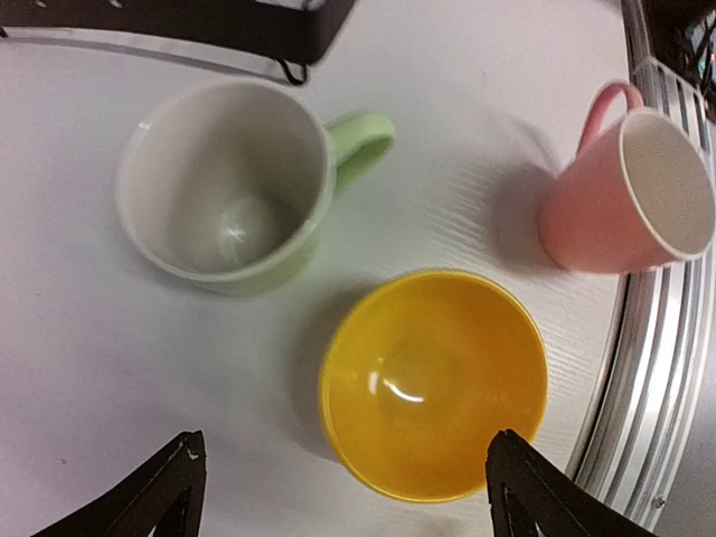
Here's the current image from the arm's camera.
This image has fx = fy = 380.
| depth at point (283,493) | 20.1 cm |
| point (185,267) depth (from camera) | 13.9 cm |
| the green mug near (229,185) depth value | 20.5 cm |
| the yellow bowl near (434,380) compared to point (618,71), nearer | The yellow bowl near (434,380) |
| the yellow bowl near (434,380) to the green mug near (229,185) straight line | 16.0 cm |
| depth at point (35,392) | 19.9 cm |
